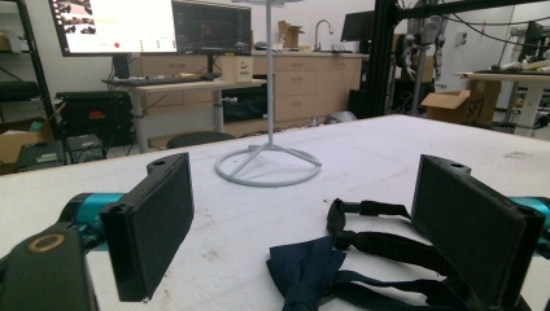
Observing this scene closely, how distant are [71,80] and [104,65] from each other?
31.1 cm

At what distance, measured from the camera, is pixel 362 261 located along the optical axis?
198 millimetres

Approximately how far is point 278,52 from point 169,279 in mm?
2905

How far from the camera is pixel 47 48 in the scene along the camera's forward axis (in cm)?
241.0

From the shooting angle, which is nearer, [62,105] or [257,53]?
[62,105]

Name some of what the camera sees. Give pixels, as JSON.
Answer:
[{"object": "navy tie", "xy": [310, 272]}]

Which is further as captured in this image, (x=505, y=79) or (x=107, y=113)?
(x=107, y=113)

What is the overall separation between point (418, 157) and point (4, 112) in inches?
121.04

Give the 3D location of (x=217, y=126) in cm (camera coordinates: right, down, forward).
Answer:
(-42.9, -21.6, 208.8)

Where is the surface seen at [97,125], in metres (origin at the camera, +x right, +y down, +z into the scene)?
(-1.508, -0.259, 2.380)

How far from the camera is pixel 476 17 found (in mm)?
3707

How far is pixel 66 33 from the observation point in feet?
4.28

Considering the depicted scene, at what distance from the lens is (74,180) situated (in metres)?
0.32

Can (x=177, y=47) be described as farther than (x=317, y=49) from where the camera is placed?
No

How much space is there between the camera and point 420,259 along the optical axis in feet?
0.60

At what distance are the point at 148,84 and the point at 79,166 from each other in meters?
1.18

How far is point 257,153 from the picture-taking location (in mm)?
398

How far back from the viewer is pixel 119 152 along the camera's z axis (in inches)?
94.28
